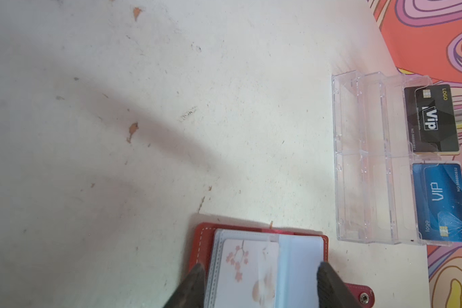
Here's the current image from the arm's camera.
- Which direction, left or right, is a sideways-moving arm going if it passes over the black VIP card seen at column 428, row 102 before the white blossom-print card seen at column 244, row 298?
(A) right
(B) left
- (B)
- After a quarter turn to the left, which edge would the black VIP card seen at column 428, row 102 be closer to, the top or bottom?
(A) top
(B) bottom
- (A)
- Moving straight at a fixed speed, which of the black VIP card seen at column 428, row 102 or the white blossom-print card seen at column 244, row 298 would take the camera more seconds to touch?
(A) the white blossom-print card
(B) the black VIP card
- (B)
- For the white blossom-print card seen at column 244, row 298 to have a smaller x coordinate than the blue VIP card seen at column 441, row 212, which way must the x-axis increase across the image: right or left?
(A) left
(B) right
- (B)
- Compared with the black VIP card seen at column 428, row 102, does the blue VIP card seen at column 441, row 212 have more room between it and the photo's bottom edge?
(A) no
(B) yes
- (A)
